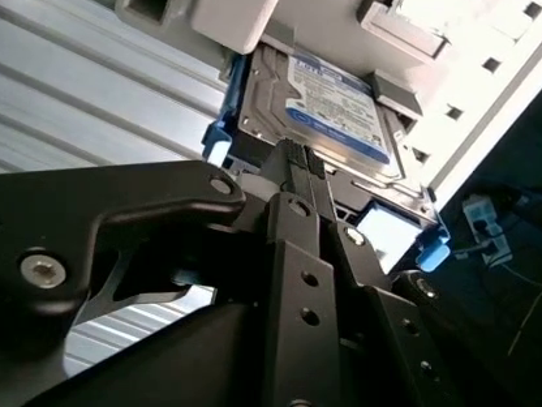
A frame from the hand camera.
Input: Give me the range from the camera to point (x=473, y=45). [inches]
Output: About 13.4 in from the camera.
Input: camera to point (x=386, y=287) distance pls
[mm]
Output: Its depth is about 114 mm.
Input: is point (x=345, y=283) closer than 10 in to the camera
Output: yep
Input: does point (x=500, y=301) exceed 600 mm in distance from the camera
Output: yep
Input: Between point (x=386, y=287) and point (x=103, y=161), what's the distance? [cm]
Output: My estimate is 33.2 cm.
